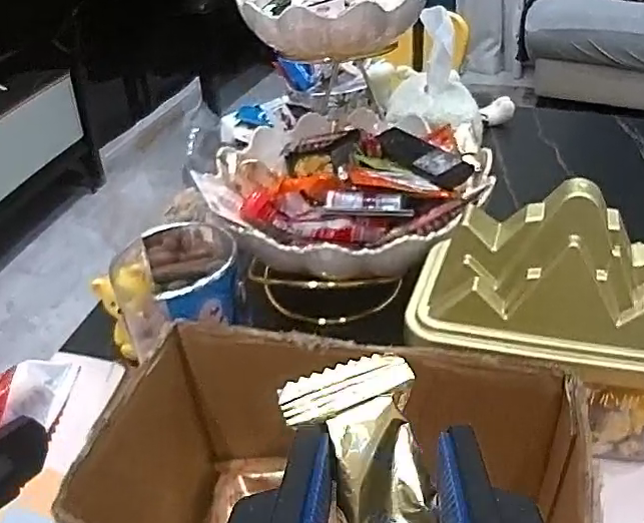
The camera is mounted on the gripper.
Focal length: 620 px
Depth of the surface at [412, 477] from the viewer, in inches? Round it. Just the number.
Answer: 5
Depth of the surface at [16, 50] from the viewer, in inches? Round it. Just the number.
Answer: 67
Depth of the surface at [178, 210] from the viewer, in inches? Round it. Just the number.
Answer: 24
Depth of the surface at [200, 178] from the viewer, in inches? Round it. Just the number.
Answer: 22
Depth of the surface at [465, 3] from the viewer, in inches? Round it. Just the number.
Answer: 93
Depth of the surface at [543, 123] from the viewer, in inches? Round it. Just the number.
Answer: 37
